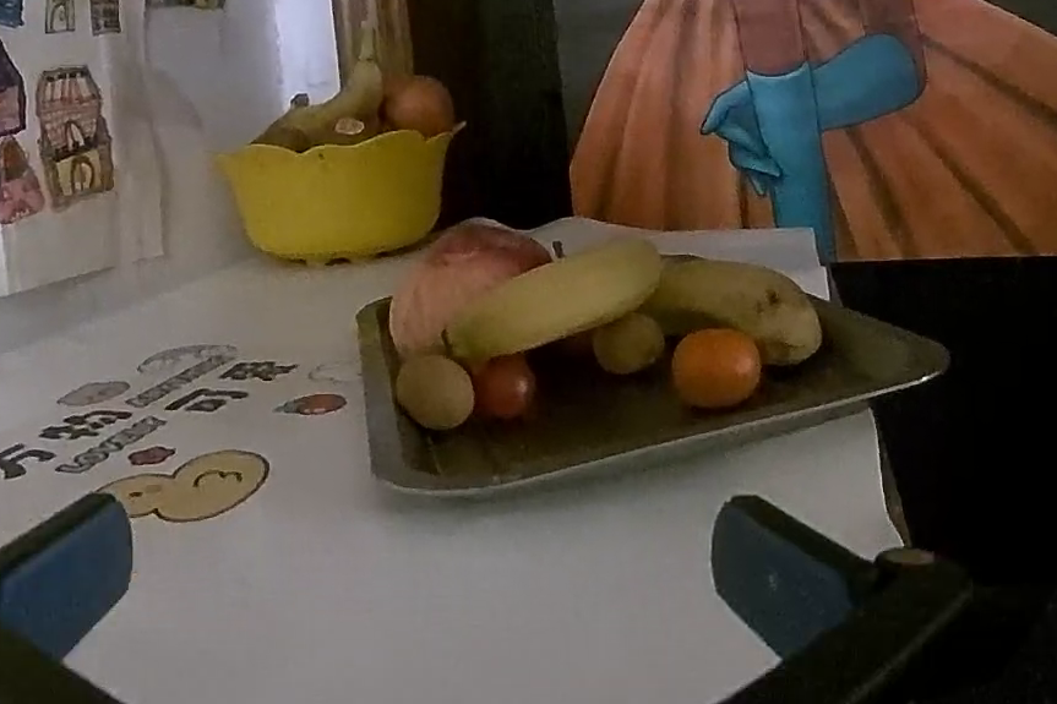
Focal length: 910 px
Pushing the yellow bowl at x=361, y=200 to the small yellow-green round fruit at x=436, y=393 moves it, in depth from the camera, closer
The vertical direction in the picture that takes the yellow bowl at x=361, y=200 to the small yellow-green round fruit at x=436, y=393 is down.
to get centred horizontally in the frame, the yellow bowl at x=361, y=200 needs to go right.
